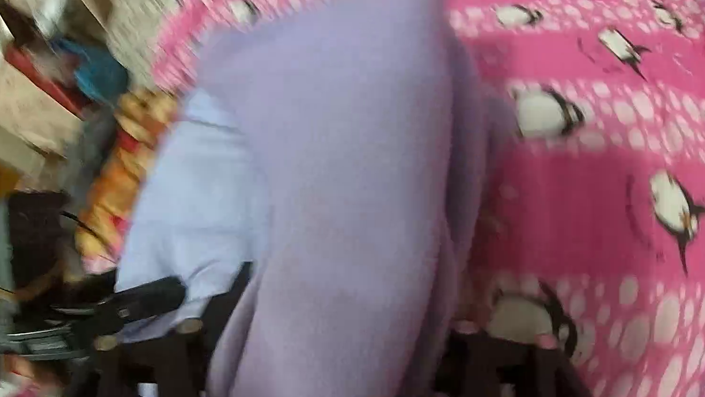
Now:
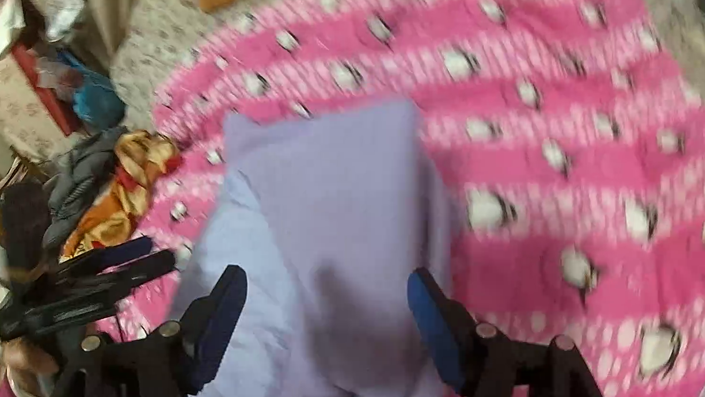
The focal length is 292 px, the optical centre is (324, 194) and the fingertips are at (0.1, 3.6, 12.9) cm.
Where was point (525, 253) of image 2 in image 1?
[603, 175]
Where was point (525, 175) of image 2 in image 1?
[583, 68]
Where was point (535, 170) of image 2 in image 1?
[596, 63]
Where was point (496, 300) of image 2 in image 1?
[567, 252]
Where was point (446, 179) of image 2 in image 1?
[481, 72]
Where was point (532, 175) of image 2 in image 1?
[593, 69]
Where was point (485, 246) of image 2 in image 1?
[545, 163]
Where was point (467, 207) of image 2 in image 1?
[514, 108]
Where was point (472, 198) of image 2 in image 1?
[518, 96]
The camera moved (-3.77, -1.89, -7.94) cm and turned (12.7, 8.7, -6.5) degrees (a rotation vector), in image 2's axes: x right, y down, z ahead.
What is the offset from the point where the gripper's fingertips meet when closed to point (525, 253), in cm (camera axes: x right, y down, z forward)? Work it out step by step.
In image 1: (603, 175)
Lens distortion: too large to triangulate
Estimated depth ≈ 20.2 cm
Right of the camera ≈ 17.2 cm
Down from the camera ≈ 5.0 cm
Offset = (right, down, depth) − fingertips = (17.2, 5.0, 20.2) − (0.1, 3.6, 12.9) = (17.1, 1.4, 7.3) cm
Between the fingers? no
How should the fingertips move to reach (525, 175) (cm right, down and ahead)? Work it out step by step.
In image 1: (583, 68)
Lens distortion: too large to triangulate
Estimated depth ≈ 25.4 cm
Right of the camera ≈ 21.2 cm
Down from the camera ≈ -2.0 cm
Offset = (right, down, depth) − fingertips = (21.2, -2.0, 25.4) − (0.1, 3.6, 12.9) = (21.1, -5.6, 12.5) cm
Between the fingers? no
